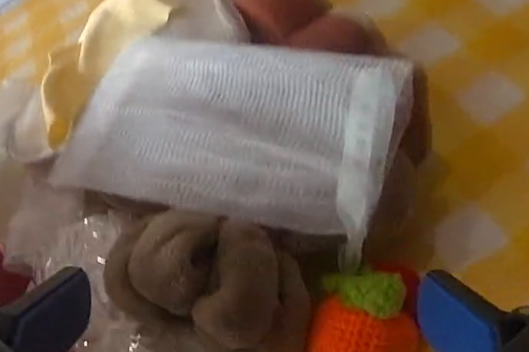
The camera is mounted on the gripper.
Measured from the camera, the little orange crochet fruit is 19 cm away.
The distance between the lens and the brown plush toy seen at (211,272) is 20 cm.
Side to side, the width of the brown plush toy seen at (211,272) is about 4 cm.
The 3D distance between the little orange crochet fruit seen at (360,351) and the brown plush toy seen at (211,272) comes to 6 cm.
